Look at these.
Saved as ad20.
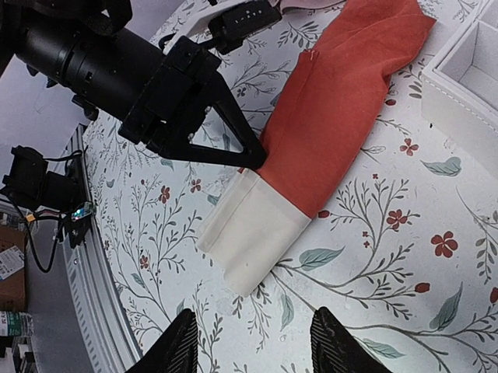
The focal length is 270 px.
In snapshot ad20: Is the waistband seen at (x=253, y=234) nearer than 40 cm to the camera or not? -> Yes.
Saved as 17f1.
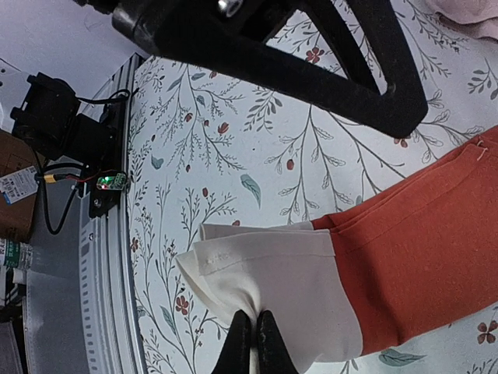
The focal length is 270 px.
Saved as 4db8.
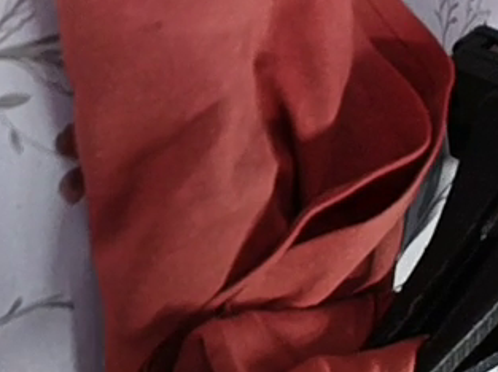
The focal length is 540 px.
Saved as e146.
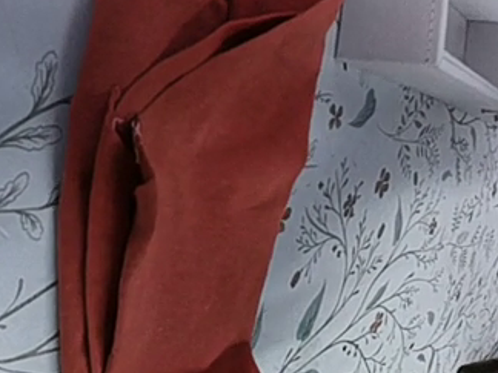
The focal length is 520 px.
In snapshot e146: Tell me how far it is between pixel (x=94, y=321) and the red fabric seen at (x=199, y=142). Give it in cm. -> About 6.2 cm apart.
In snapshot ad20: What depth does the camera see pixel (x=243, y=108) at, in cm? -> Pixel (x=243, y=108) sits about 24.7 cm away.
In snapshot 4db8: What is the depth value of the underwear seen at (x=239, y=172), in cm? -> I'd estimate 9.3 cm.
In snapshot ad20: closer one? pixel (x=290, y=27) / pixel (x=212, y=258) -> Looks like pixel (x=212, y=258).
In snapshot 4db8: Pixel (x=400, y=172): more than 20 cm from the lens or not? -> No.
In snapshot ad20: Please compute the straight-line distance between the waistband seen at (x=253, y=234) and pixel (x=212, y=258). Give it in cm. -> 4.7 cm
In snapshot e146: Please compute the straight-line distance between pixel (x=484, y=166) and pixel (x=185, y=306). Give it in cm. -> 37.3 cm
